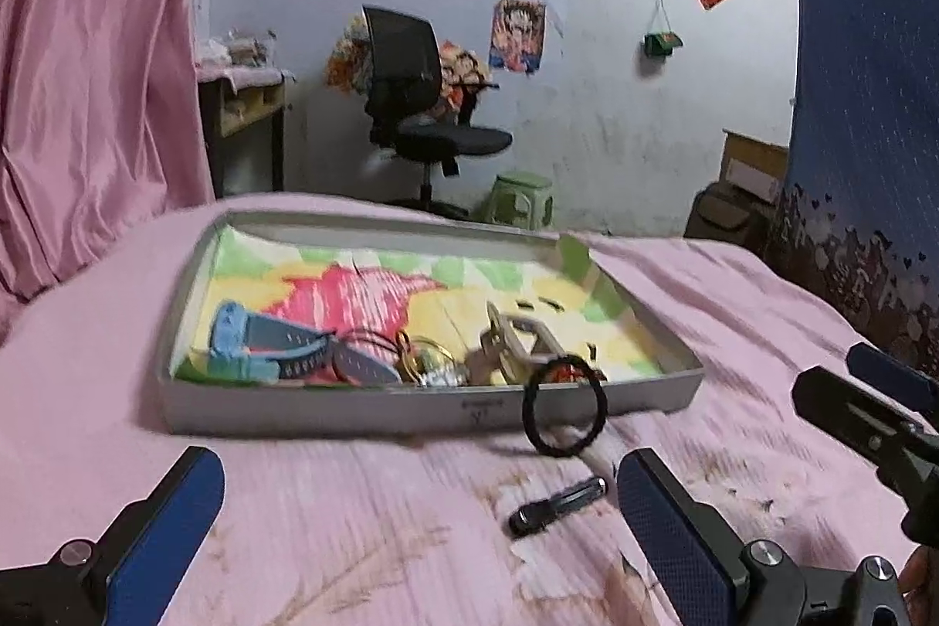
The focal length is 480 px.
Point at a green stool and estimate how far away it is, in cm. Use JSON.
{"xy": [522, 196], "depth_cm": 200.8}
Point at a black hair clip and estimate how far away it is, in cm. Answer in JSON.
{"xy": [557, 505], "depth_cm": 20.9}
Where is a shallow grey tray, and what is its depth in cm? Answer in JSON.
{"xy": [352, 409], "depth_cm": 22.5}
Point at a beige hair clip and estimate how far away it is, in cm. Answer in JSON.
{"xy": [518, 347], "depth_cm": 27.6}
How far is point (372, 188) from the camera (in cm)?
215.8
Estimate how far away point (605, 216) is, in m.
2.355
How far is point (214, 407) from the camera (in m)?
0.207
